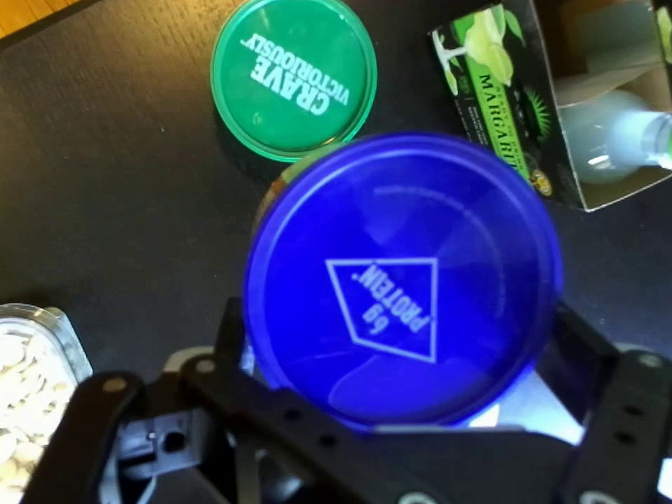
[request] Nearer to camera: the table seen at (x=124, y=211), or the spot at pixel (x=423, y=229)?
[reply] The spot at pixel (x=423, y=229)
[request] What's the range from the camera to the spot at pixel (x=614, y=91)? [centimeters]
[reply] 27 centimeters
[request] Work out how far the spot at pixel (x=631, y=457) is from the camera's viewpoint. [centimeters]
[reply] 8 centimeters
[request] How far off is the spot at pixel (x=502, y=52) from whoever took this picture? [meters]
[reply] 0.27 meters
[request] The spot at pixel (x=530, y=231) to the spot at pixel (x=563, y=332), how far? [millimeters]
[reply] 28 millimeters
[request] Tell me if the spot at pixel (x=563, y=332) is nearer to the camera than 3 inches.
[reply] No
